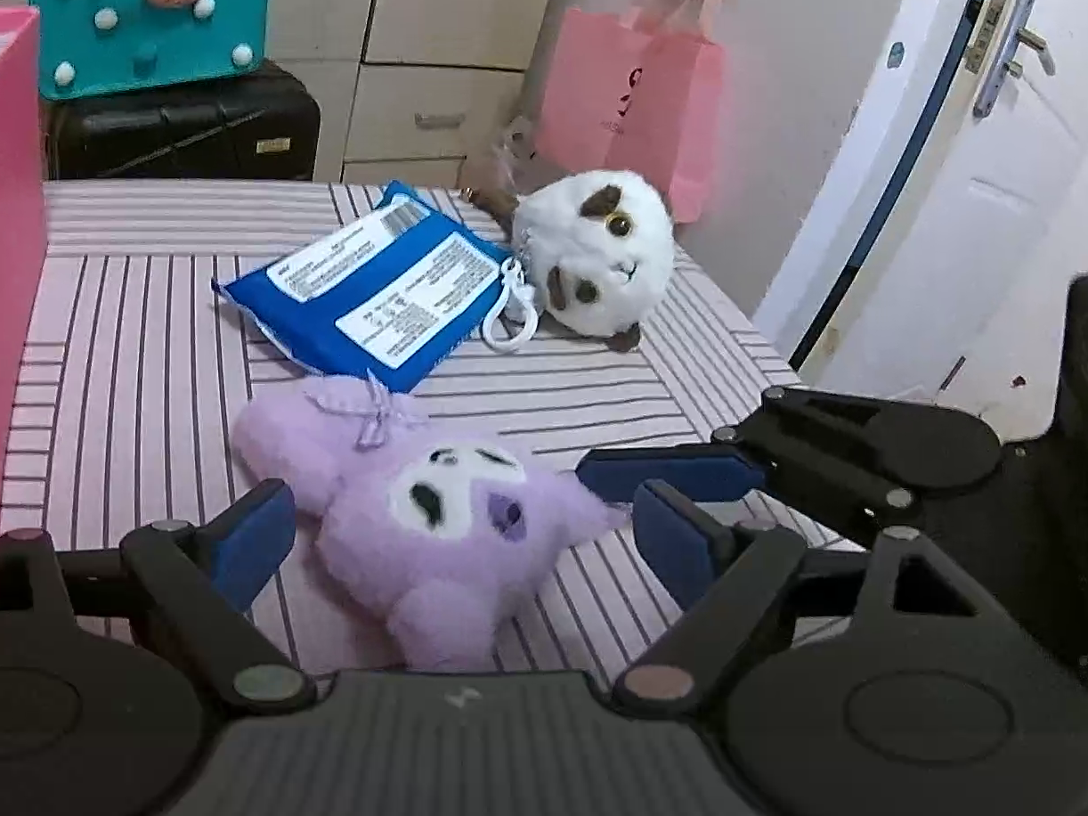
> Suppose the purple plush at pixel (445, 526) was accidentally set down in the teal handbag's spot. To return it, should it go left or right in this view?
(A) left
(B) right
B
> If the black case at pixel (187, 129) were pushed a little toward the right edge of the frame, would it get farther from the centre?
(A) no
(B) yes
A
> A horizontal scan of the image sees the teal handbag before the purple plush at pixel (445, 526). At which edge, right or left, does the scan finish?
(A) right
(B) left
A
> To move the blue packet at pixel (374, 298) away from the middle of the image, do I slide it left or right?
(A) left
(B) right
A
> If the blue packet at pixel (374, 298) and the round white plush at pixel (596, 258) traded places in a tray, with the blue packet at pixel (374, 298) moving to where the round white plush at pixel (596, 258) is, which way in the image would the blue packet at pixel (374, 298) move, right or left?
(A) left
(B) right
B
> If you covered the half of the photo that doesn't show the part of the black case at pixel (187, 129), which half would stay visible, left or right?
(A) right
(B) left
B
